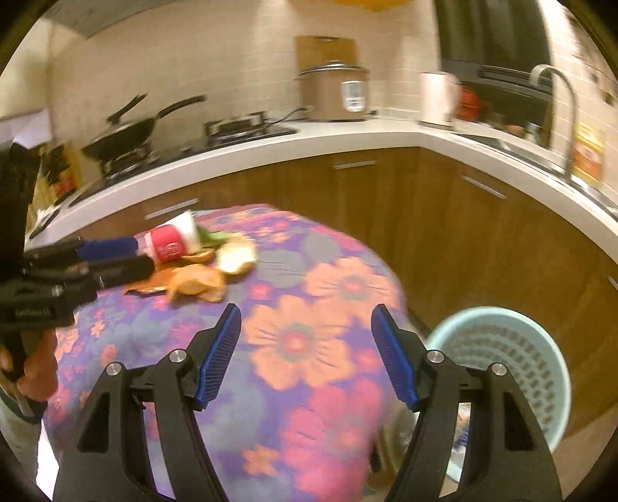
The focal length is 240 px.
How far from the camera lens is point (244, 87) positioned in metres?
0.86

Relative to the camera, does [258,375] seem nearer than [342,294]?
Yes

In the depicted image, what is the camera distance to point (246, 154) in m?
0.50

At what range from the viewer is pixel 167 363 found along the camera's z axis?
67mm

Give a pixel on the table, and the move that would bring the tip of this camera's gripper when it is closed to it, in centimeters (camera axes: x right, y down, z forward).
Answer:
[309, 390], offset (0.0, 8.4, 5.1)

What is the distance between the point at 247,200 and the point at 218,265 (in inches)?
12.07

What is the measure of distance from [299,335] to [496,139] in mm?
1092

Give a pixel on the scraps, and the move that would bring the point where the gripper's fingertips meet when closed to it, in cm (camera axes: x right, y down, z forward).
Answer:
(201,284), offset (-12.9, 0.3, 13.5)

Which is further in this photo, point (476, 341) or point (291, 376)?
point (476, 341)

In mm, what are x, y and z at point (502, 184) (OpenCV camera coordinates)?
(486, -166, 430)

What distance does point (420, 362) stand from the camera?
0.242 feet

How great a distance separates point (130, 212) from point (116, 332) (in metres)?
0.35

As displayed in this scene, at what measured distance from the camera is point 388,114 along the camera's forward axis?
1122 mm

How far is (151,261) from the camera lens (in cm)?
12.8

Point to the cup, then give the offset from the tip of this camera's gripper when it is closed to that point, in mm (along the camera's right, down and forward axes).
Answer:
(174,239), offset (-194, -52, 174)

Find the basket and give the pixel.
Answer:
(513, 366)

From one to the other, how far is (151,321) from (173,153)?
1.642 feet

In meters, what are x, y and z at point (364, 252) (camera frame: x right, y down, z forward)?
(0.081, 0.002, 0.338)

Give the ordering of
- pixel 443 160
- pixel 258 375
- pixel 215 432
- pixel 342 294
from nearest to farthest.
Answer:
1. pixel 215 432
2. pixel 258 375
3. pixel 342 294
4. pixel 443 160

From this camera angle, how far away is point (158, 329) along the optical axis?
0.24 m

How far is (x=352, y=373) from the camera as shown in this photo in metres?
0.19
